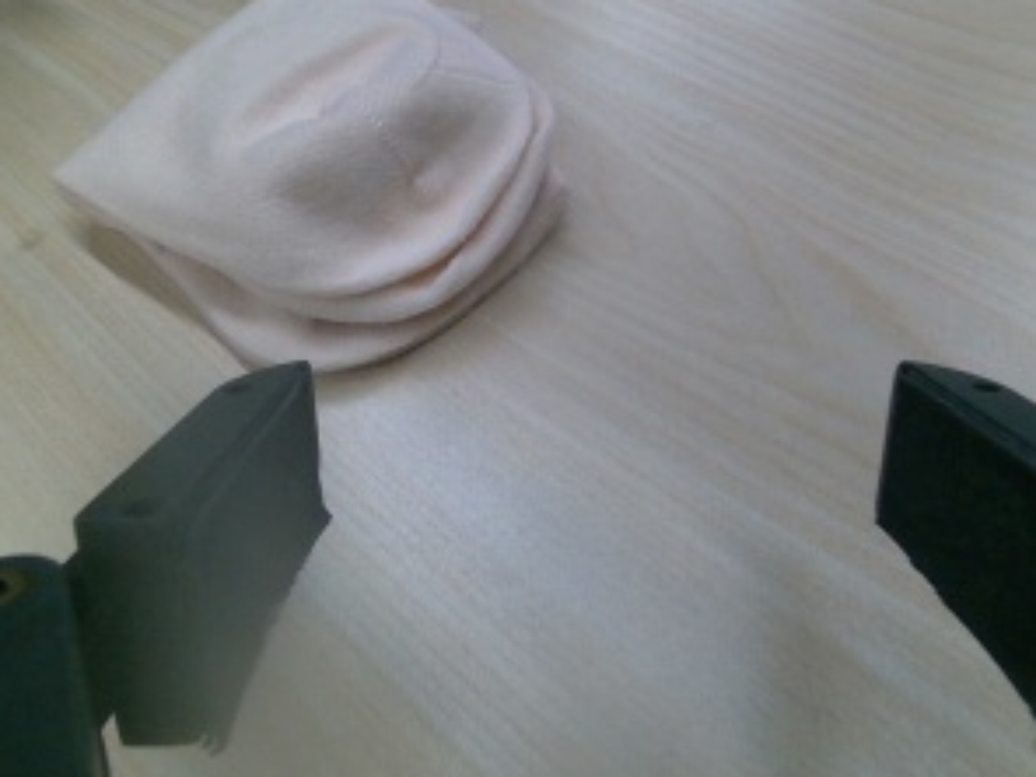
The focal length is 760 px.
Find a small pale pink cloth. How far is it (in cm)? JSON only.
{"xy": [320, 173], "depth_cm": 13.6}
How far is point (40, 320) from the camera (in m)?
0.161
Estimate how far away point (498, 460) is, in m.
0.139
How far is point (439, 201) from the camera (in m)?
0.146
